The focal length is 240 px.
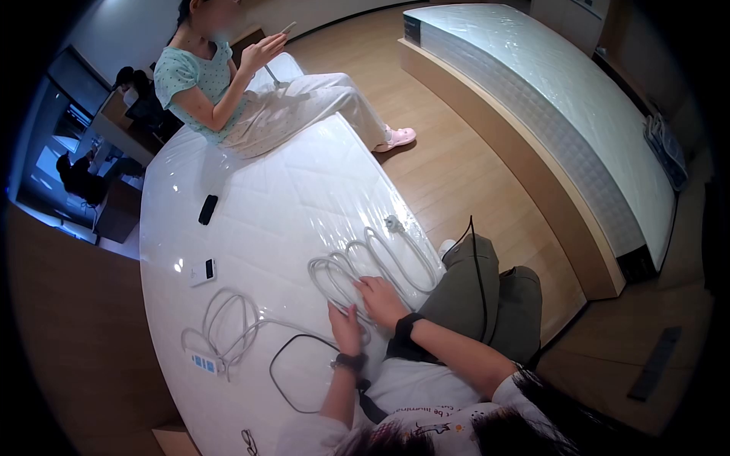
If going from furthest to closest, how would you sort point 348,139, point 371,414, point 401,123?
point 401,123 → point 348,139 → point 371,414

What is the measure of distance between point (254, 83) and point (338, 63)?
1.071 m

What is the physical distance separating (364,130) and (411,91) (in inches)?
28.81

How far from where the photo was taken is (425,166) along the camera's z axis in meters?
1.137

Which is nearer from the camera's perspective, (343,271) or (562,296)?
(343,271)

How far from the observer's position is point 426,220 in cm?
103.3

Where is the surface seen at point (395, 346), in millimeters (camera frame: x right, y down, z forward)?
(59, 225, 404)

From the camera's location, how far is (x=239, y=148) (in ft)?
2.249

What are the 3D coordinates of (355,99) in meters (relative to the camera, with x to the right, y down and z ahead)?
(-0.034, -0.470, 0.764)

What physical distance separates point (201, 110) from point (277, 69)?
63.2 cm

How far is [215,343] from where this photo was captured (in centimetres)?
55.0

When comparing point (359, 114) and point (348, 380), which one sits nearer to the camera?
point (348, 380)

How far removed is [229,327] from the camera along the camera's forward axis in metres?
0.552

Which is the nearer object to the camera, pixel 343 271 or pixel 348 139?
pixel 343 271

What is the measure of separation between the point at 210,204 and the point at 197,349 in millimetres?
504

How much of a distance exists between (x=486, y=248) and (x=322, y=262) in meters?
0.391

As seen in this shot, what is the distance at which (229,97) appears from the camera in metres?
0.515

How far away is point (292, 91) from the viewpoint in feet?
2.496

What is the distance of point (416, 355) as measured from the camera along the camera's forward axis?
14.99 inches

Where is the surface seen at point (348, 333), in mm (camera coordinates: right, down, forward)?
(-33, 218, 450)

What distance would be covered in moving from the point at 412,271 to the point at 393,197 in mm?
196

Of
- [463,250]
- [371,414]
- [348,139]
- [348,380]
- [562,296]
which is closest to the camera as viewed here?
[371,414]

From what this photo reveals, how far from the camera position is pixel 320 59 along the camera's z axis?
179.2cm
